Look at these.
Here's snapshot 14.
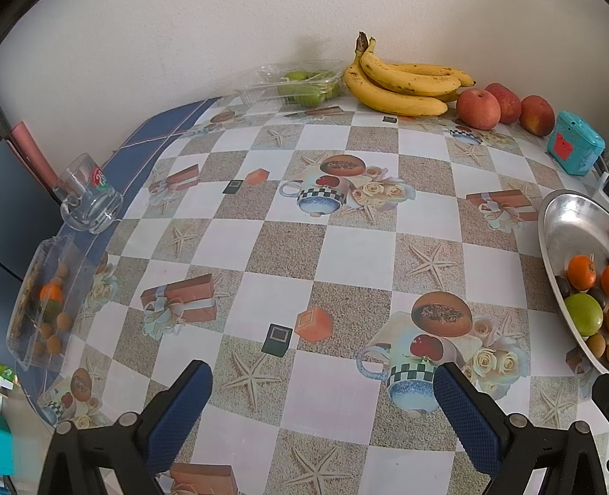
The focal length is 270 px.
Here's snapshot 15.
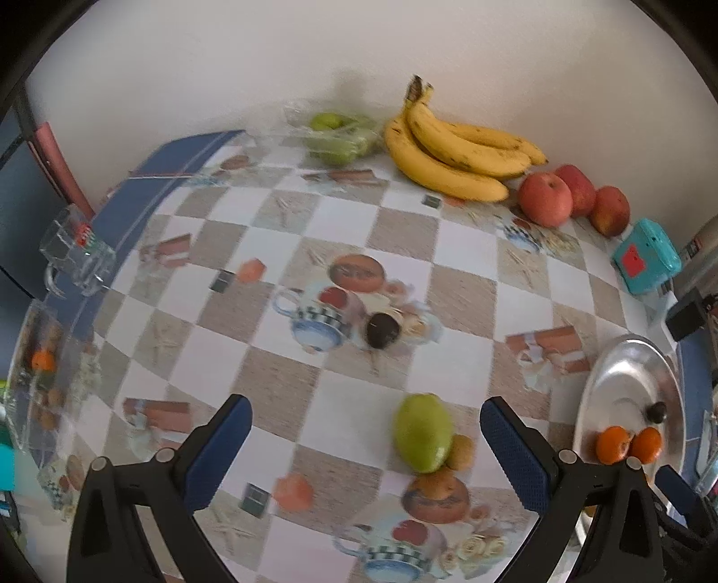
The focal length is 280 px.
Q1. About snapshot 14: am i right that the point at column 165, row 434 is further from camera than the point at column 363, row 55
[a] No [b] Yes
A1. a

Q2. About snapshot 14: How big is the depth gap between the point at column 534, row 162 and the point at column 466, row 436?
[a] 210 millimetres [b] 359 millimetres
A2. a

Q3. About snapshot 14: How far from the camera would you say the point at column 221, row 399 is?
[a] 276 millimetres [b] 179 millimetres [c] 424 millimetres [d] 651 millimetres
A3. b

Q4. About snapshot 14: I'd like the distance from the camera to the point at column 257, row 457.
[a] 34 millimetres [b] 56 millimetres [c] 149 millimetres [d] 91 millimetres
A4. c

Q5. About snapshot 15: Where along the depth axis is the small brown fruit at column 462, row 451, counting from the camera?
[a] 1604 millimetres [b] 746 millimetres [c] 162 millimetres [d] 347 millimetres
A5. c

